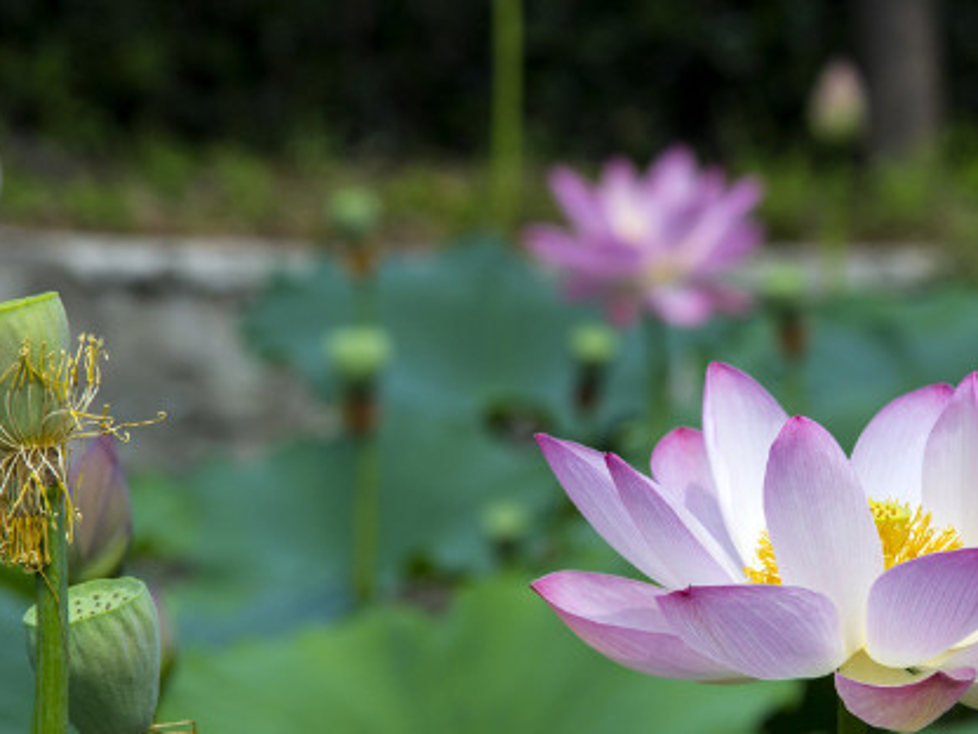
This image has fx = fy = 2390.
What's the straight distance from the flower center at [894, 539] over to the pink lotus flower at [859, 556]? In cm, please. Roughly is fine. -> 8 centimetres
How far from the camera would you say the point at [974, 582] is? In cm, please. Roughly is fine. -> 66 centimetres
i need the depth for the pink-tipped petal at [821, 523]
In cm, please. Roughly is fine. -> 69 centimetres
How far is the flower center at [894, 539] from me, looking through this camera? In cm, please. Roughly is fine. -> 77 centimetres
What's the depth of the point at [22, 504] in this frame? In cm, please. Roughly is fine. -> 60 centimetres
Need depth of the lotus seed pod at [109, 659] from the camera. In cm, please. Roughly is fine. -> 62 centimetres
